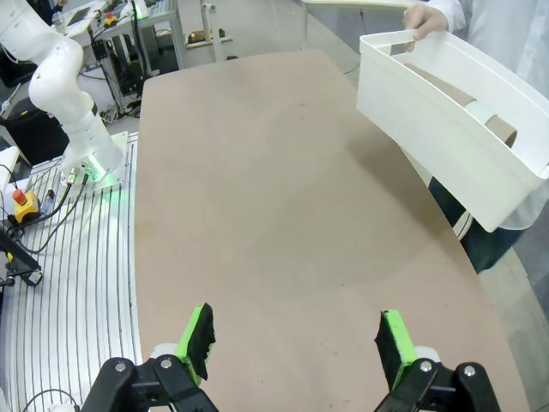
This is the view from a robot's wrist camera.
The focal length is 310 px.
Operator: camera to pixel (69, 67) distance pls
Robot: It's 57cm away.
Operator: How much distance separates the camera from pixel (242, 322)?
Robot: It's about 46cm away.
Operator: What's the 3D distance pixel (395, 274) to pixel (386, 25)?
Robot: About 301cm, straight-line.
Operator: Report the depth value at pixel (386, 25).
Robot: It's roughly 256cm from the lens.
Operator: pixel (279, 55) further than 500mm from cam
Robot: Yep
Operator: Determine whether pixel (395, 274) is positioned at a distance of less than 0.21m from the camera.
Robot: Nope
